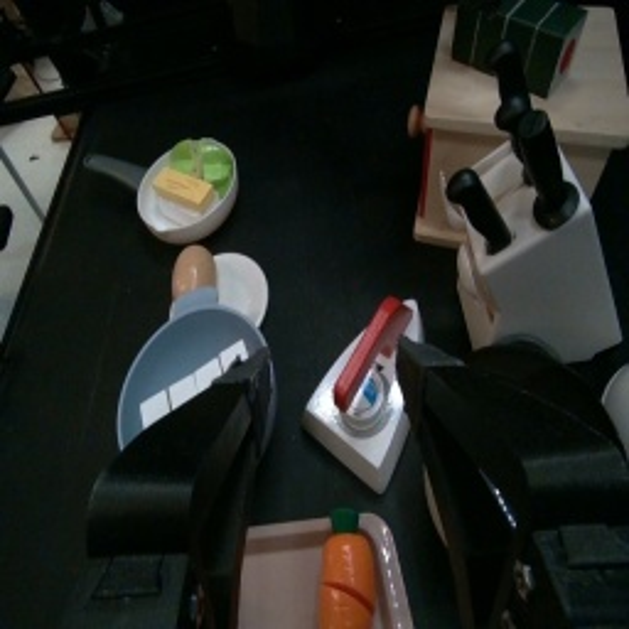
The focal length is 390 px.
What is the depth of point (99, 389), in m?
0.373
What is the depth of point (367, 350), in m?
0.271
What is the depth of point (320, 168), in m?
0.511
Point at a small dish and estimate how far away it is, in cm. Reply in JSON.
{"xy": [244, 288], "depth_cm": 41.7}
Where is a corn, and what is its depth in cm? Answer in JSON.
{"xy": [183, 180], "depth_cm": 47.6}
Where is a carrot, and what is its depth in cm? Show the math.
Location: (350, 578)
Edges: (323, 568), (374, 568)
Size in the image = 374 - 323 = 51 px
True size ~ 3.4 cm
Depth = focal length * true size / size in the image = 390 * 3.4 / 51 = 26.0 cm
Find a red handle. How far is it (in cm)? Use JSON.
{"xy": [367, 355], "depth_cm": 27.1}
